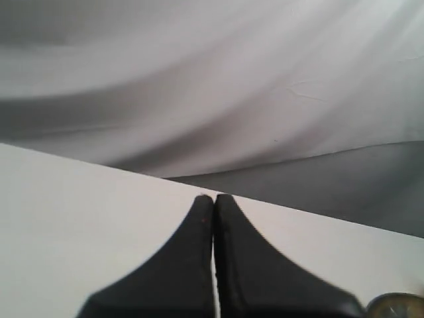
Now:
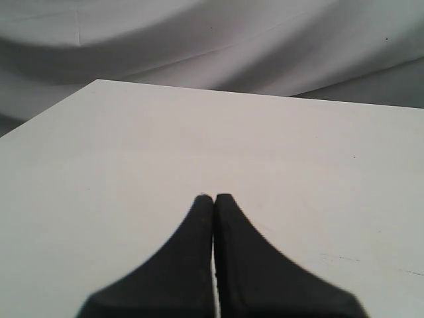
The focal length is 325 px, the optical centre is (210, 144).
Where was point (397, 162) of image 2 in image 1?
hidden
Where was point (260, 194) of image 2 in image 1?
hidden
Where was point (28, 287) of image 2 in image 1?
out of view
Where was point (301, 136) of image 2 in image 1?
hidden
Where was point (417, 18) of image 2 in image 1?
[298, 129]
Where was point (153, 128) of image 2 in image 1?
[45, 210]
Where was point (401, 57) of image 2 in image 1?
[285, 156]
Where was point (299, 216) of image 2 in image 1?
out of view
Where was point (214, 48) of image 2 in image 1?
[127, 124]
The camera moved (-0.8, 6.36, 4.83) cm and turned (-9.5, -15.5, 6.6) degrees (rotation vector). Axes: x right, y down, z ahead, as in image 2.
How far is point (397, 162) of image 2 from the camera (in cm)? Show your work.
In image 1: hidden, so can't triangulate
Depth ≈ 48.6 cm
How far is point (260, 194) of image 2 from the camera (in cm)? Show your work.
In image 1: hidden, so can't triangulate
Depth ≈ 42.5 cm
